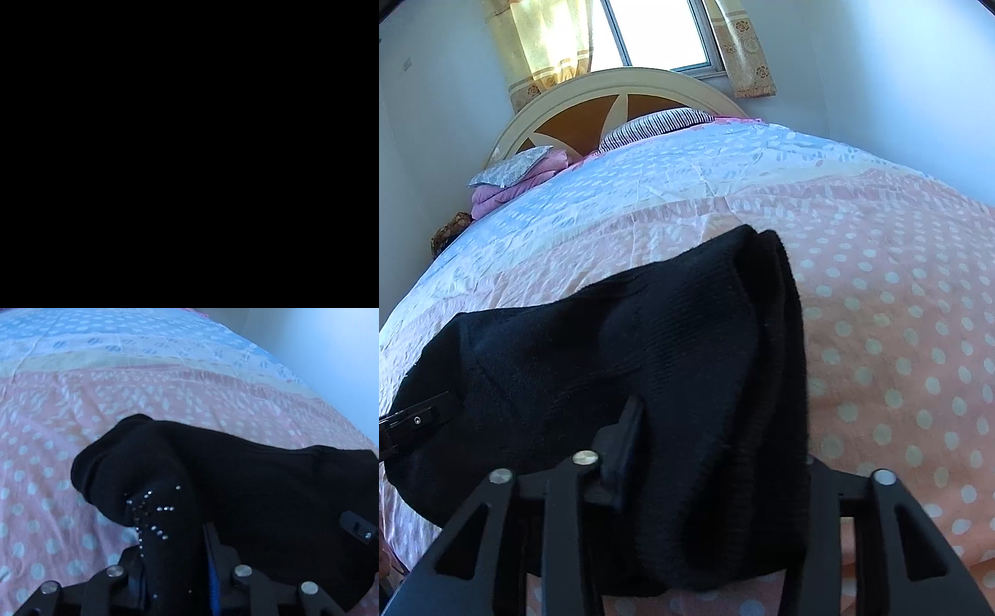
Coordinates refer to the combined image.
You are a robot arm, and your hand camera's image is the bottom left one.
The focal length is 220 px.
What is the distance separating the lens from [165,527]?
89 millimetres

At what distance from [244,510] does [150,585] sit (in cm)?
8.7

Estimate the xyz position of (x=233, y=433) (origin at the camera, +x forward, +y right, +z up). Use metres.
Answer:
(0.242, 0.048, 0.032)

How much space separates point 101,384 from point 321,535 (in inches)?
11.36

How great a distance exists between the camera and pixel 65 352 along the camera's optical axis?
318 mm

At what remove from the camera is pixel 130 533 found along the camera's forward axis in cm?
13.0

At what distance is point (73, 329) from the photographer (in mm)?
428

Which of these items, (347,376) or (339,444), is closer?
(339,444)

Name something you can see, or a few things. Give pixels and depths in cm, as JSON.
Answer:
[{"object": "black pants", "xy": [258, 486], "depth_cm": 14.9}, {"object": "bed", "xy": [4, 442], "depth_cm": 15.2}]

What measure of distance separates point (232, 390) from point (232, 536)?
0.879 feet

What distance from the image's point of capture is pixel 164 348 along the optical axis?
17.02 inches

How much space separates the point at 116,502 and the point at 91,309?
891 mm

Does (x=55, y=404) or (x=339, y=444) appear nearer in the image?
(x=55, y=404)

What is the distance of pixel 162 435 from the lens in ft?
0.448

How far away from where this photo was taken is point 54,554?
10.6 centimetres

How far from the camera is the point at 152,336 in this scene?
48.4cm

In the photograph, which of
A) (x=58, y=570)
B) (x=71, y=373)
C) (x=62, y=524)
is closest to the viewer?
(x=58, y=570)

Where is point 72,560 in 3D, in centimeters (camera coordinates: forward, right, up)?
(10.8, -6.8, -5.7)
